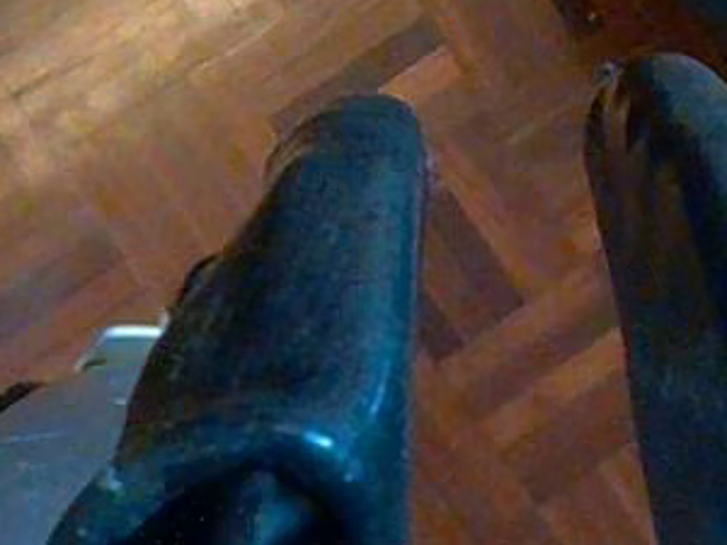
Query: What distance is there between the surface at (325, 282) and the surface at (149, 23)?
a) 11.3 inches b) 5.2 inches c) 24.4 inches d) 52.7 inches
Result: c) 24.4 inches
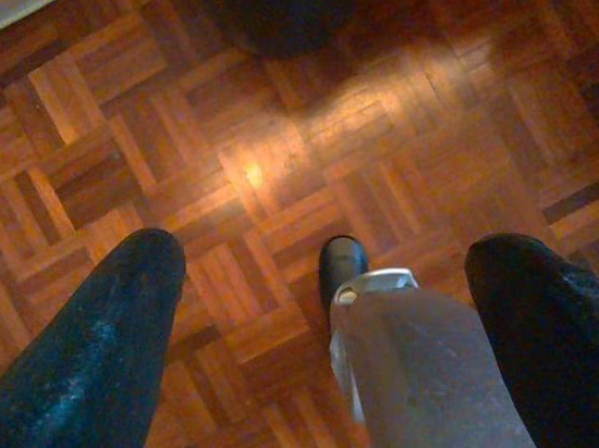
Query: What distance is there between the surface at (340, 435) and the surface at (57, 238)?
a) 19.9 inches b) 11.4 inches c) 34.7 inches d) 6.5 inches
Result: a) 19.9 inches
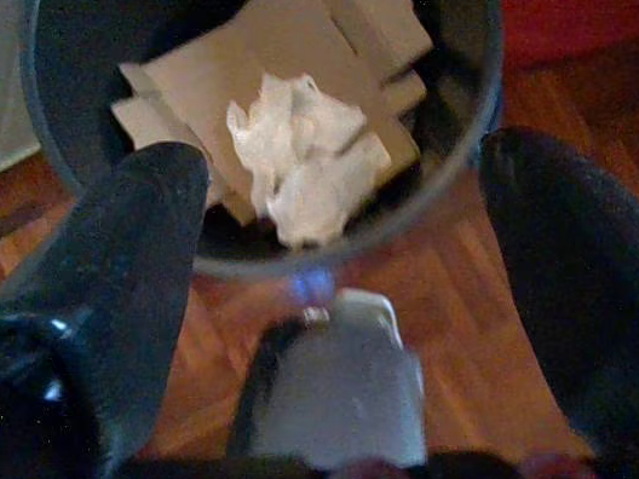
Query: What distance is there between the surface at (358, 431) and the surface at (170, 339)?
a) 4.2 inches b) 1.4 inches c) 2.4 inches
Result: a) 4.2 inches
